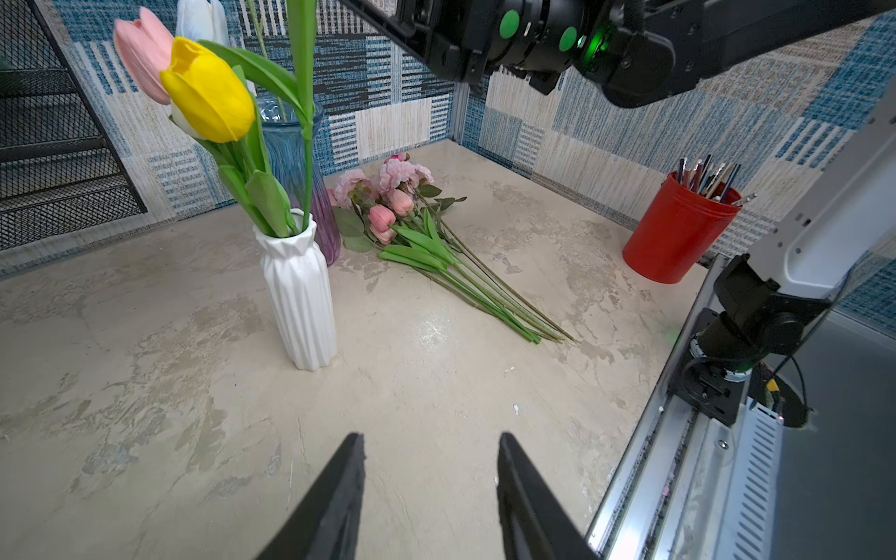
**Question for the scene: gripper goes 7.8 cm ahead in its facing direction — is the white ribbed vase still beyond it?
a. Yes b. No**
a

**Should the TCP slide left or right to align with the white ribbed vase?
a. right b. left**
b

